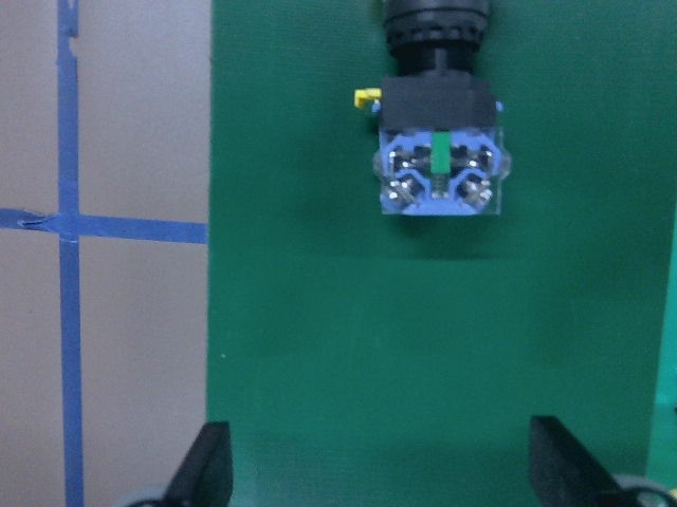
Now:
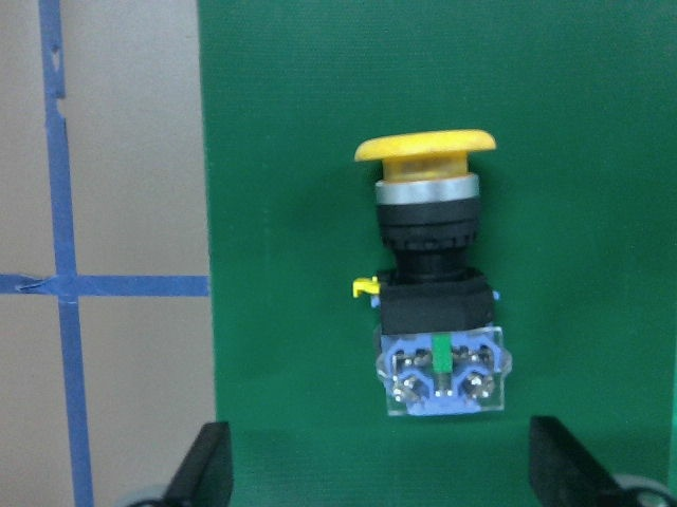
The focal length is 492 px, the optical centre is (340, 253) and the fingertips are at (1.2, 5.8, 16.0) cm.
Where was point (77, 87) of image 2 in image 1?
[90, 26]
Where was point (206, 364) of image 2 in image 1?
[202, 322]
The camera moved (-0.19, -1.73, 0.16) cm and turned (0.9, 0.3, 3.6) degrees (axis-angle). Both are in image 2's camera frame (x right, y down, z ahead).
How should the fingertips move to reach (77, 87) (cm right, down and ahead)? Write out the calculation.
In image 1: (90, 26)
Lens distortion: small
Corrected for the turn = (90, 26) rotated by (-0.9, -0.3, -3.6) degrees = (75, 51)
Parallax in y = 51 - 87 = -36 px
Pixels from centre = 51 - 253 = -202 px
Depth = (focal length * move down - pixels from centre * move ahead) / parallax = (492 * (-1.73) - (-202) * 0.16) / (-36) = (-851.16 - (-32.32)) / (-36) = -818.84 / (-36) = 22.7 cm
Right of the camera = (x - centre x) * depth / focal length = (77 - 340) * 22.7 / 492 = -12.1 cm
Down from the camera = (y - centre y) * depth / focal length = (87 - 253) * 22.7 / 492 = -7.7 cm
From the fingertips = (right, down, depth) - fingertips = (-12.1, -7.7, 22.7) - (1.2, 5.8, 16.0) = (-13.3, -13.5, 6.7) cm
If I closed now, would that point be between the fingertips? no
